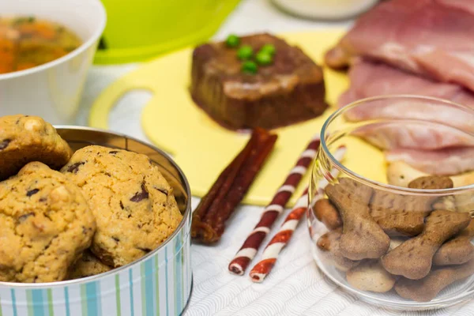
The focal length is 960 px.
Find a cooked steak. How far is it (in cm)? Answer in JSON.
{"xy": [258, 88], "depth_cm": 62.0}
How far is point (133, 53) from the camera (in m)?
0.710
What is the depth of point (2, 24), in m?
0.616
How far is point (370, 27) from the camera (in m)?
0.663
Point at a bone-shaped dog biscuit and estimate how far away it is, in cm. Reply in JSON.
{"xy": [424, 245], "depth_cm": 46.6}
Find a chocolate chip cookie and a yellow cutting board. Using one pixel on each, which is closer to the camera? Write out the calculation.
Chocolate chip cookie: pixel (124, 202), depth ≈ 45.2 cm
Yellow cutting board: pixel (217, 141), depth ≈ 61.4 cm
Compare the depths: 45.2 < 61.4
Closer: chocolate chip cookie
